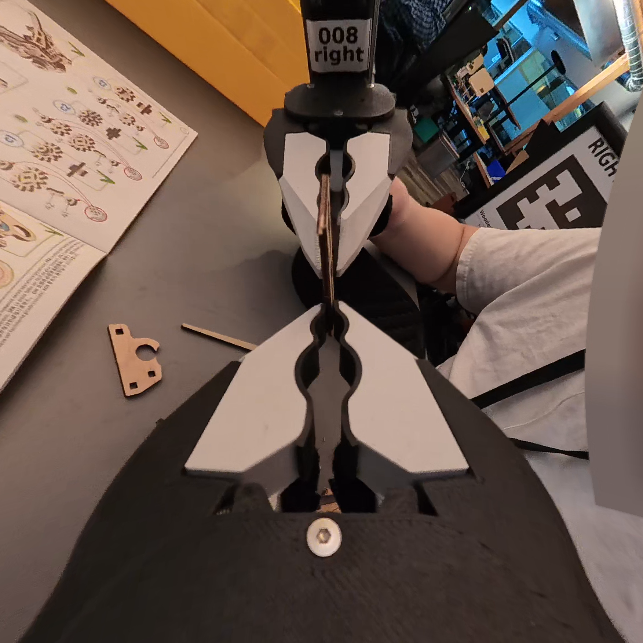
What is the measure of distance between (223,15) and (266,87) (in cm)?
5.7

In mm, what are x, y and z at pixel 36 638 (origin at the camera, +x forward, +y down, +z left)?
(43, 46, 42)

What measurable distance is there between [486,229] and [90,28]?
44.9 cm

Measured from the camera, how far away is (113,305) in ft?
0.534

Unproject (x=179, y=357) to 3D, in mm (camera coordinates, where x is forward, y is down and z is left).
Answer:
(173, 21, 81)

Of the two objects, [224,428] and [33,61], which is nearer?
[224,428]

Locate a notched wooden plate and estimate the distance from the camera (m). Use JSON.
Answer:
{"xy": [135, 360], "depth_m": 0.155}

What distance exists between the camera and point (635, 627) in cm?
17.3

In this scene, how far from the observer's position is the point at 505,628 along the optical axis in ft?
0.125

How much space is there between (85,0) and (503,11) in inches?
278.40

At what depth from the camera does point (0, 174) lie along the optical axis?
154 millimetres

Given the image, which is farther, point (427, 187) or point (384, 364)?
point (427, 187)

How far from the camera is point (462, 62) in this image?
152.24 inches

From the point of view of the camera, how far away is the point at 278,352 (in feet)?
0.328

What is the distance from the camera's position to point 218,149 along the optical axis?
0.275m

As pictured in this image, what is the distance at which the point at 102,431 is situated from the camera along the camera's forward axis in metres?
0.136

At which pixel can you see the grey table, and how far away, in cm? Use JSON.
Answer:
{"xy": [209, 246], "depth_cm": 22.1}

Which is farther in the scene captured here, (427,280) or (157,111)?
(427,280)

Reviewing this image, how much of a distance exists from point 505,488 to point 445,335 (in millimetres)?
2123

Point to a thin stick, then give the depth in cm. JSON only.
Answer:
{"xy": [217, 335], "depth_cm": 19.0}
